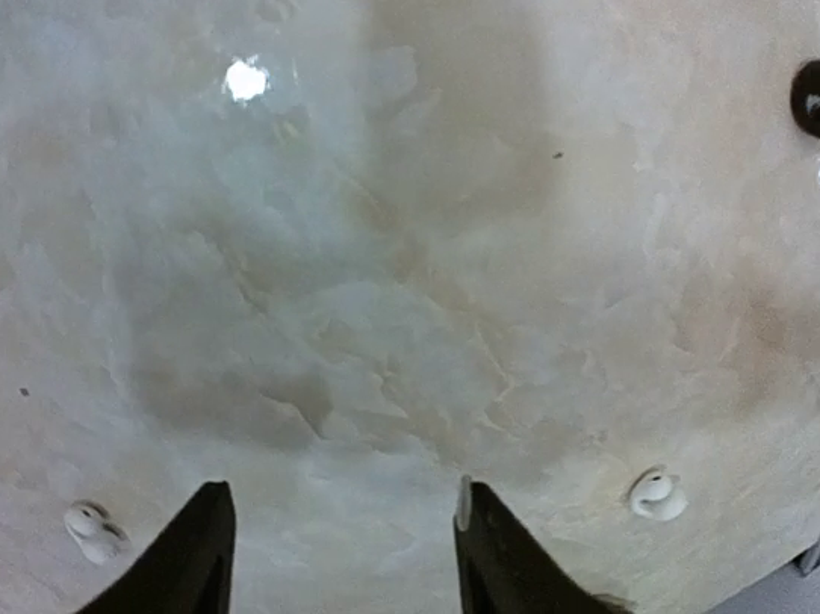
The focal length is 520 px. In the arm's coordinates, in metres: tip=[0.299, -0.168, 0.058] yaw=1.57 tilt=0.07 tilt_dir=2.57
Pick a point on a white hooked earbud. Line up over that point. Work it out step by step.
White hooked earbud: at (657, 499)
Where the gripper would land: (337, 353)
Offset right in the image ≈ 0.142 m
Offset up in the image ≈ -0.089 m
Image right, in the arm's axes = (cos(yaw), sin(yaw)) = (cos(1.57), sin(1.57)) = (0.001, 1.000)
Image up, in the arm's axes = (-sin(yaw), cos(yaw)) = (-1.000, 0.001)
Move = offset right × image right + offset up × image up = 0.142 × (0.001, 1.000) + (-0.089) × (-1.000, 0.001) = (0.089, 0.142) m
Goal = tip + move = (0.299, -0.168) + (0.089, 0.142) = (0.388, -0.026) m
Length of the move = √(0.089² + 0.142²) = 0.168 m
Lined up before moving (within 0.02 m)? 0.168 ≥ 0.02, so no
